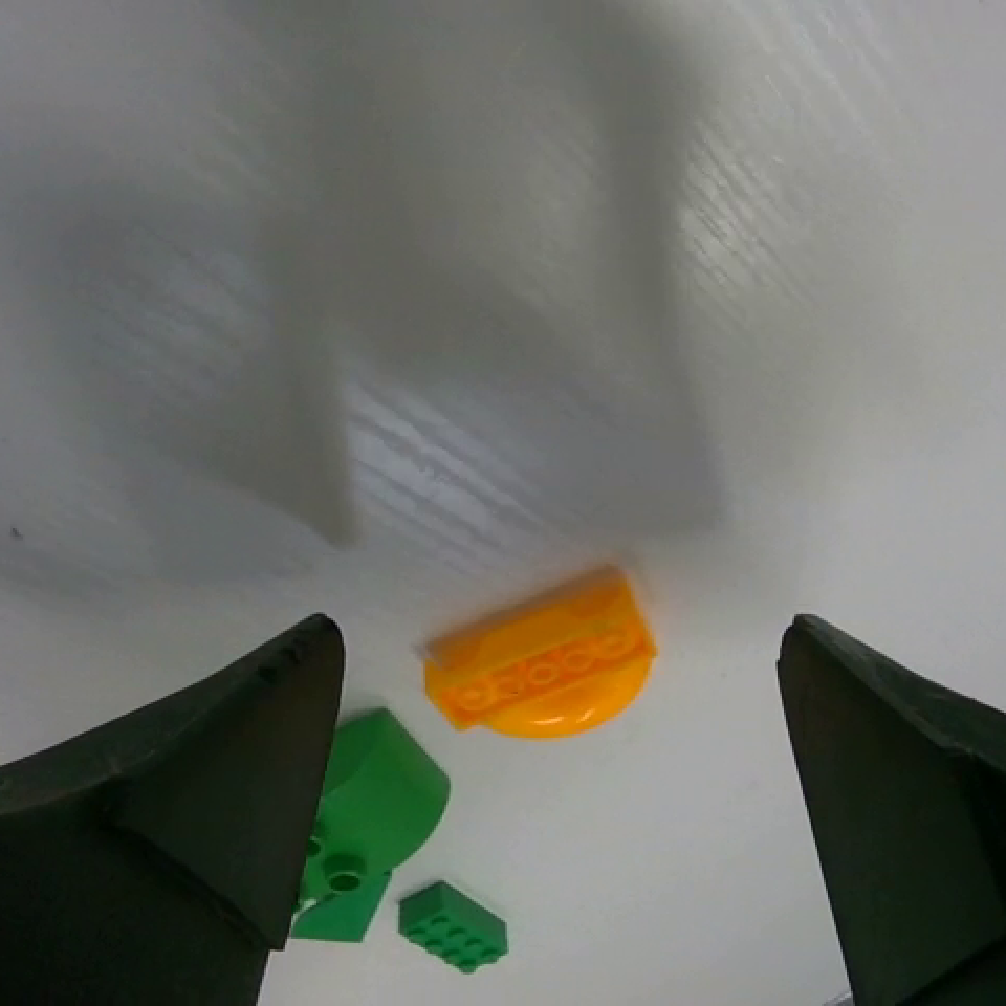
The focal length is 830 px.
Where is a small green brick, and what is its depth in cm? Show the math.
Position in the image: (451, 923)
Opposite edges: (436, 955), (469, 899)
Span in pixels = sqrt((469 - 436)^2 + (955 - 899)^2) = 65 px
True span: about 1.8 cm
Depth = focal length * true span / span in pixels = 830 * 1.8 / 65 = 23.0 cm
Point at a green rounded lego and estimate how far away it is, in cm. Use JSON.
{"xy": [374, 805], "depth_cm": 18.3}
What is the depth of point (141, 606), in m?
0.16
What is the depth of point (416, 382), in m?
0.14
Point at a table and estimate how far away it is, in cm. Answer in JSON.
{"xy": [895, 315], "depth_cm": 14.7}
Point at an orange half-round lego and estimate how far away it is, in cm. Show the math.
Position in the image: (543, 663)
Opposite edges: (443, 714), (647, 626)
Span in pixels = sqrt((647 - 443)^2 + (714 - 626)^2) = 222 px
True span: about 4.8 cm
Depth = focal length * true span / span in pixels = 830 * 4.8 / 222 = 17.9 cm
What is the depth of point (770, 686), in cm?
20.0
